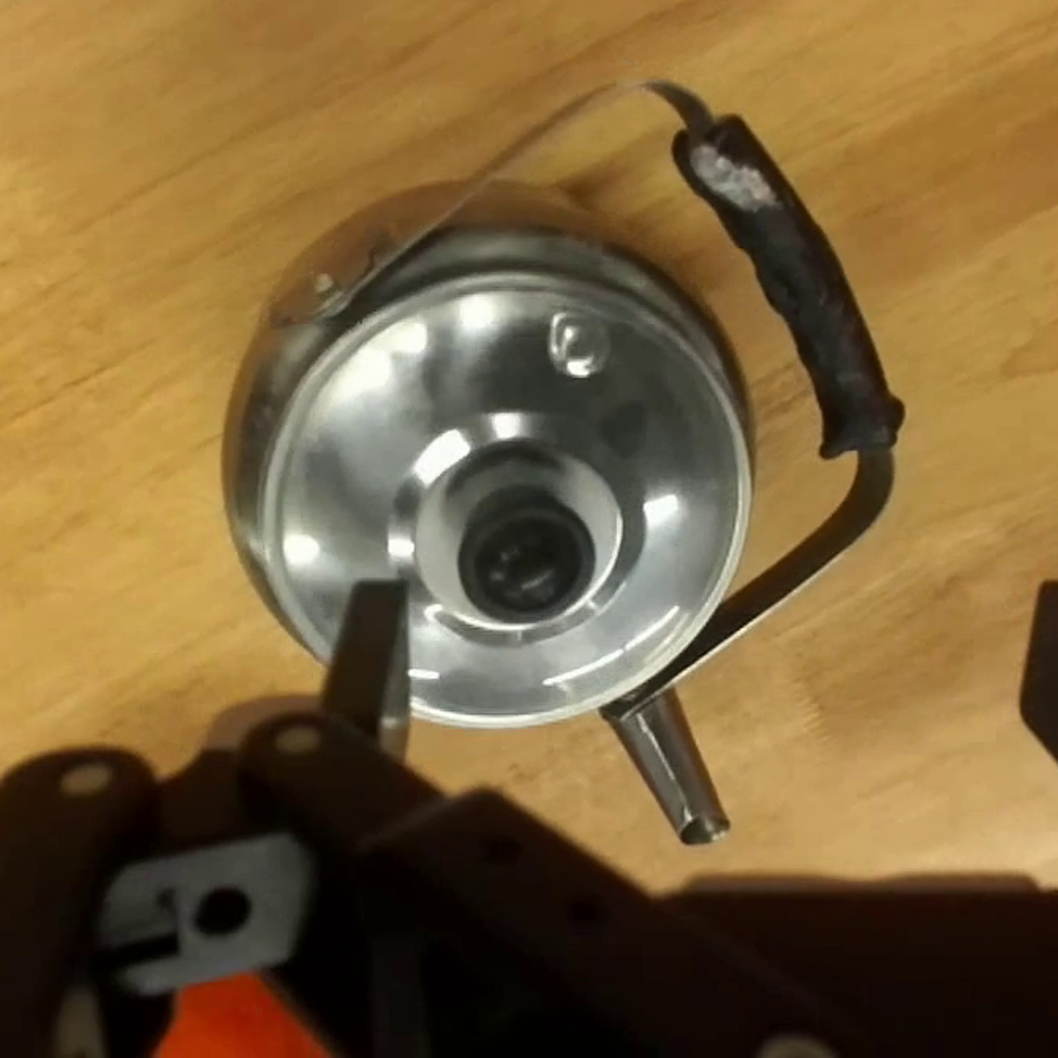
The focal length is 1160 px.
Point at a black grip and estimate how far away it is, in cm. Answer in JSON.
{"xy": [737, 182], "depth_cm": 21.6}
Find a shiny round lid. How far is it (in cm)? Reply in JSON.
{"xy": [505, 459], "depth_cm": 21.0}
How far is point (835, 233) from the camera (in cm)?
29.0
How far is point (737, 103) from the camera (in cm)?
27.4
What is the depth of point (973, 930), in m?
0.091
